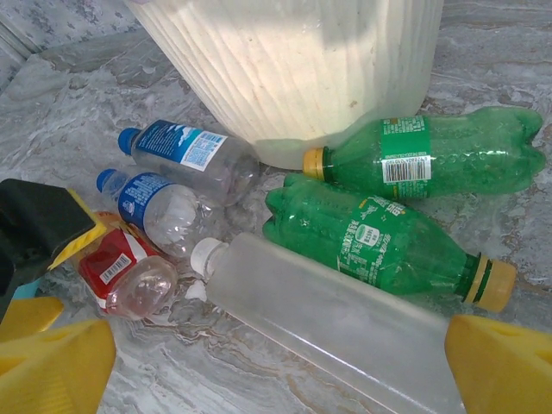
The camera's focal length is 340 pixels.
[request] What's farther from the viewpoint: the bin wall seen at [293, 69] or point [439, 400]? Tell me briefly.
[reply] The bin wall seen at [293, 69] is further away.
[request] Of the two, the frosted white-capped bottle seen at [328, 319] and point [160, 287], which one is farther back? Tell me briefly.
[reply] It would be point [160, 287].
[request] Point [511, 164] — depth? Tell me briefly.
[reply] 20.9 centimeters or so.
